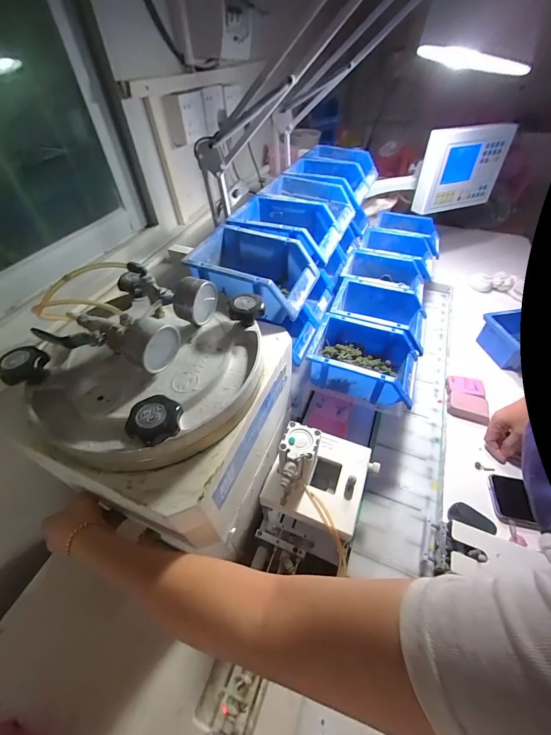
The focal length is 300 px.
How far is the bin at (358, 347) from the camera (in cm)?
51.8
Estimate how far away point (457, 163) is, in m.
0.761
